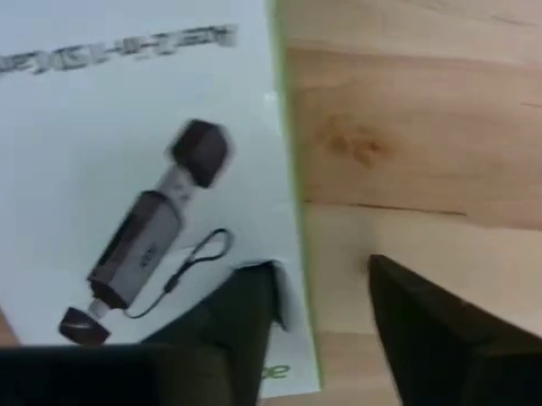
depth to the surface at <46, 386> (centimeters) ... 3.6
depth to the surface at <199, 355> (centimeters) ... 4.6
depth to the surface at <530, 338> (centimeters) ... 5.8
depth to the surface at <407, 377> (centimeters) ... 7.9
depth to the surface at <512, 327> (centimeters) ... 6.2
